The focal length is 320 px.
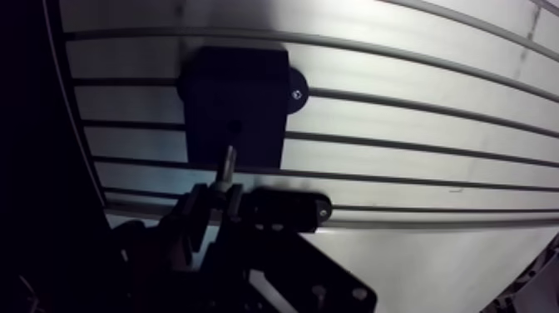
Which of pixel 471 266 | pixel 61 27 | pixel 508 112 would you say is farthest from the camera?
pixel 471 266

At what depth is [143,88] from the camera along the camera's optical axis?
281 millimetres

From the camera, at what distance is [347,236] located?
16.14 inches

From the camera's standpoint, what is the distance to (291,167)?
0.344 m

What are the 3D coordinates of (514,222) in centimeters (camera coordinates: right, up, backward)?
(40.4, -9.8, -42.4)

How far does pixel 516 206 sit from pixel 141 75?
0.548m

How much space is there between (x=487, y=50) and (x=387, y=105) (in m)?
0.125

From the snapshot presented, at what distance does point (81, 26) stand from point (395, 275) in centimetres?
54.7

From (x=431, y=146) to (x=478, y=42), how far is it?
0.130 metres

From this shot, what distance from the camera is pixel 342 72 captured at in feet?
0.901

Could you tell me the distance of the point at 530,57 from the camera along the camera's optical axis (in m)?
0.249

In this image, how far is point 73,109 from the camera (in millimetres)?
288

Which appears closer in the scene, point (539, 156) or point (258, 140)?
point (258, 140)

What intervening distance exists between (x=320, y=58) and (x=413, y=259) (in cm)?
35.0

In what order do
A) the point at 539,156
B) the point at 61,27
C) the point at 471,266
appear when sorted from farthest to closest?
the point at 471,266, the point at 539,156, the point at 61,27

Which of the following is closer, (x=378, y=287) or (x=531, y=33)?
(x=531, y=33)

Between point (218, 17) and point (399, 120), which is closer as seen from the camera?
point (218, 17)

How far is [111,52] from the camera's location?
255 mm

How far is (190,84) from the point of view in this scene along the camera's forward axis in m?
0.208

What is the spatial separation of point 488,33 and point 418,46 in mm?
82

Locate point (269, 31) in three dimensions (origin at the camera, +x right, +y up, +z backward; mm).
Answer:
(-6, 114, -255)

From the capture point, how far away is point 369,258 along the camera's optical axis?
44.2cm

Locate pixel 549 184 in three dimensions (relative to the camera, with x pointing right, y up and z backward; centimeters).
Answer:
(44.0, -3.1, -37.3)
